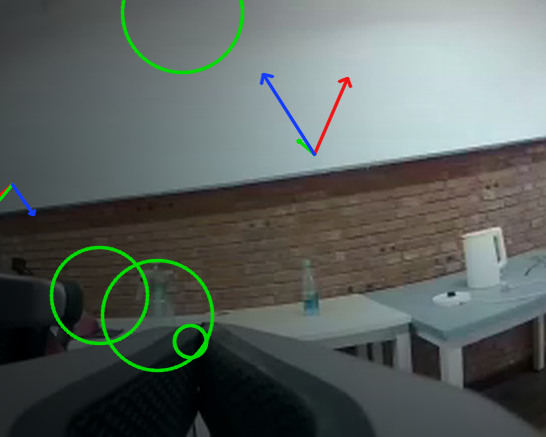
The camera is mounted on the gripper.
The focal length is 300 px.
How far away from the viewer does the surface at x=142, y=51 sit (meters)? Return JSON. {"estimate_m": 1.54}
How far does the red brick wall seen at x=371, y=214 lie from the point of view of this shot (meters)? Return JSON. {"estimate_m": 1.67}
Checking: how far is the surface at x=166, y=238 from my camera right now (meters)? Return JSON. {"estimate_m": 1.57}
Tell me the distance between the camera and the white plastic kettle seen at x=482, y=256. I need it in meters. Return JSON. {"estimate_m": 1.19}
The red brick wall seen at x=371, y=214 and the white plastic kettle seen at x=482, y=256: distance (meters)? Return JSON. {"estimate_m": 0.61}
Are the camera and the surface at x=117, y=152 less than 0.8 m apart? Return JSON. {"estimate": false}
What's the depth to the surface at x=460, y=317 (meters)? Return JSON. {"estimate_m": 0.91}
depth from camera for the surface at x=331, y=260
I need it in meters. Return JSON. {"estimate_m": 1.63}
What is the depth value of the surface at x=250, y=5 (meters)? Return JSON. {"estimate_m": 1.63}
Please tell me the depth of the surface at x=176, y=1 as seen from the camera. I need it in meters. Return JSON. {"estimate_m": 1.60}
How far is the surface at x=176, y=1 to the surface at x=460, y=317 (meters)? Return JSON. {"estimate_m": 2.19}
